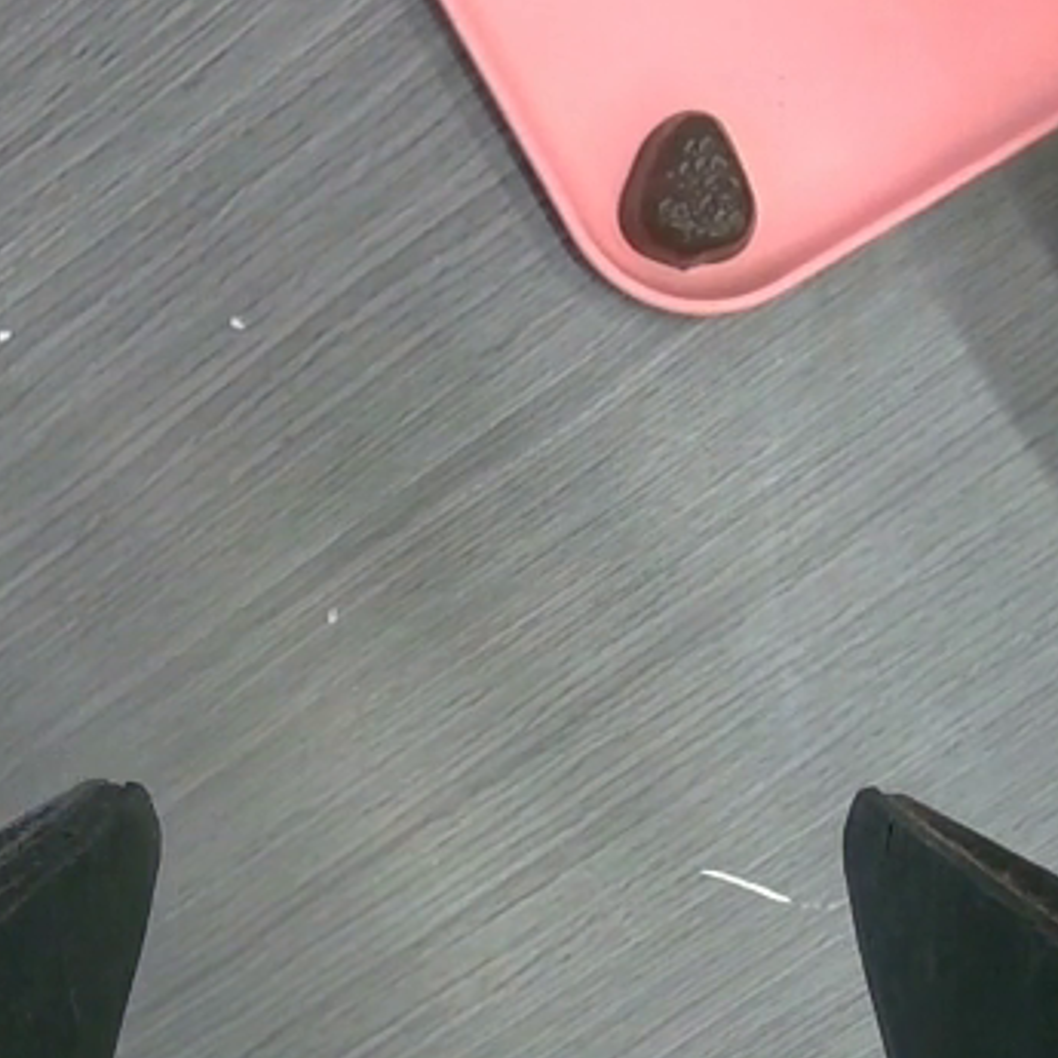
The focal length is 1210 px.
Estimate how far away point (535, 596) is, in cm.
29.5
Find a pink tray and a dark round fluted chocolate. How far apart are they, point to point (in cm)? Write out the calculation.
Pink tray: pixel (878, 59), depth ~ 26.9 cm
Dark round fluted chocolate: pixel (688, 197), depth ~ 26.1 cm
Difference across the image ~ 5.6 cm
Depth difference = 26.9 - 26.1 = 0.8 cm
Distance = sqrt(difference across the image**2 + depth difference**2) = sqrt(5.6**2 + 0.8**2) = 5.7 cm
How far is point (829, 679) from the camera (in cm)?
29.9
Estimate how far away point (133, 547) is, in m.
0.29
